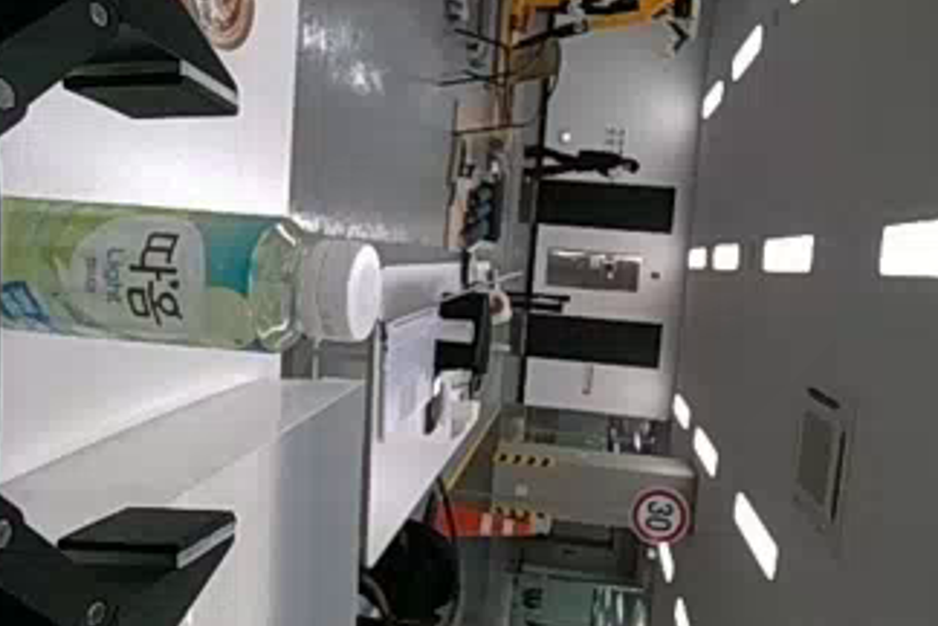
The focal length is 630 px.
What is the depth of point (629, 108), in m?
7.92
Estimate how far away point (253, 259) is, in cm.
21.8
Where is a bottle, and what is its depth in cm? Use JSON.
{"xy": [125, 273], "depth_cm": 21.7}
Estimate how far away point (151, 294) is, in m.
0.22
